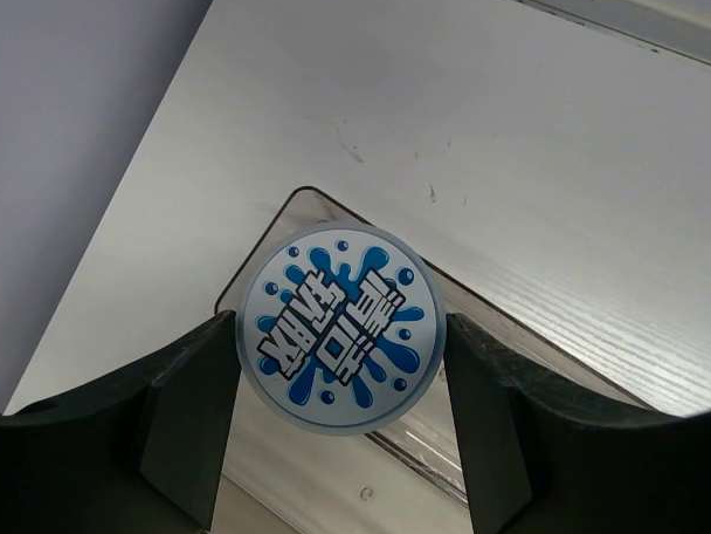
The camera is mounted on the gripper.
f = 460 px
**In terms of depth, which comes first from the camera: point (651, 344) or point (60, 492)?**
Point (60, 492).

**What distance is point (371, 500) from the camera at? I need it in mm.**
About 249 millimetres.

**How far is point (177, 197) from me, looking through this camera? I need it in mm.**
About 281 millimetres.

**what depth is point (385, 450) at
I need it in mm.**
About 253 millimetres.

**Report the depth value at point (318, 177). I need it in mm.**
About 277 millimetres.

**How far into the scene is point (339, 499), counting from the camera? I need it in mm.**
About 250 millimetres.

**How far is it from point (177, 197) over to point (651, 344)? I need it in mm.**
About 290 millimetres.

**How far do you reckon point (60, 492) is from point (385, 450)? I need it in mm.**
About 212 millimetres.

